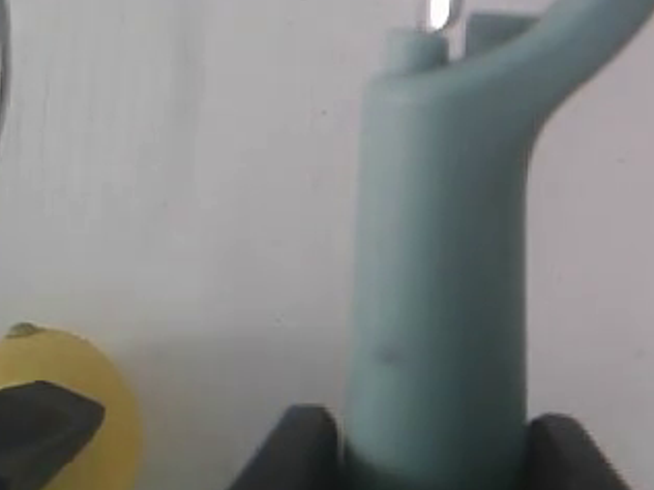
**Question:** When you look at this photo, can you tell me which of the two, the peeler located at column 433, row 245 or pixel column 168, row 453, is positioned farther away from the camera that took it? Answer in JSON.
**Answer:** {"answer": "pixel column 168, row 453"}

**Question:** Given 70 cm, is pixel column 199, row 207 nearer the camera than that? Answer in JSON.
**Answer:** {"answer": true}

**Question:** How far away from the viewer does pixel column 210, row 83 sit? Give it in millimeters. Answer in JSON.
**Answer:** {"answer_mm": 344}

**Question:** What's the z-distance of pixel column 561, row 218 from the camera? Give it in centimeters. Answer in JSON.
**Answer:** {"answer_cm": 34.5}

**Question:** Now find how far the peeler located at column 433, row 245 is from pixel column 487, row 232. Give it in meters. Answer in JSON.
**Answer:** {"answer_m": 0.006}

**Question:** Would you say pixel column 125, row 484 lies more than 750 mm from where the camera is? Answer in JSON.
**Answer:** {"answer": false}

